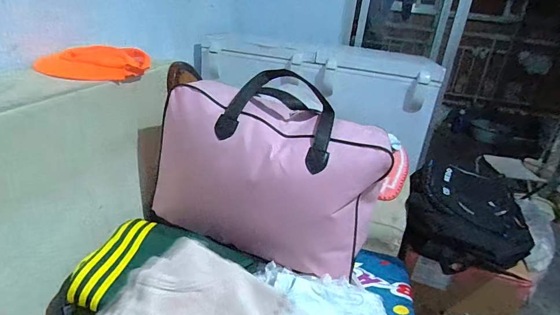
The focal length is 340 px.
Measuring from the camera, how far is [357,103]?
1.447m

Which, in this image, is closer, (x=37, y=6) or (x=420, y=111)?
(x=37, y=6)

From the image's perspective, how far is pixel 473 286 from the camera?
0.966 meters

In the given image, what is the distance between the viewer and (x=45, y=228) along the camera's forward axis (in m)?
0.559

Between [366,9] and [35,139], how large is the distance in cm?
184.4

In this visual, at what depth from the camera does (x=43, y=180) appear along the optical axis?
559 millimetres

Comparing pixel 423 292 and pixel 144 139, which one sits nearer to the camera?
pixel 144 139

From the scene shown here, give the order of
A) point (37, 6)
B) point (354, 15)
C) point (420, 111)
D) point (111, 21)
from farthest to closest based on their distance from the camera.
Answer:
point (354, 15) → point (420, 111) → point (111, 21) → point (37, 6)

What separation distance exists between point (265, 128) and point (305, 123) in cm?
8.7

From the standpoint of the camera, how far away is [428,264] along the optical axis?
955 mm

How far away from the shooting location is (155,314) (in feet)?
0.983

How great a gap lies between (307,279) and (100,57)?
657mm

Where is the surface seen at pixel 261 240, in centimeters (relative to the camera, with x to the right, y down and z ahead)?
(-3.8, 16.6, 68.9)

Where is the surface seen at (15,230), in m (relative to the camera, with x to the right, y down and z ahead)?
(-0.389, 0.107, 0.507)

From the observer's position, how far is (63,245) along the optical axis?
0.592 meters

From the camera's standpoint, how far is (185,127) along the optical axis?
0.708m

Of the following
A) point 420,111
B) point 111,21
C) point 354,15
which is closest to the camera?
point 111,21

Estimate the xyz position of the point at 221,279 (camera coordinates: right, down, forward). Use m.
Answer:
(-0.056, 0.118, 0.334)

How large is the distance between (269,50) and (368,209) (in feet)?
2.985

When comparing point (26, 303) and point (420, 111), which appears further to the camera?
point (420, 111)

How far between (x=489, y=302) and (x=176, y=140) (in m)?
0.950

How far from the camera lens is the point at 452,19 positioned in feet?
5.992

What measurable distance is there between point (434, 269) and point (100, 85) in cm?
94.2
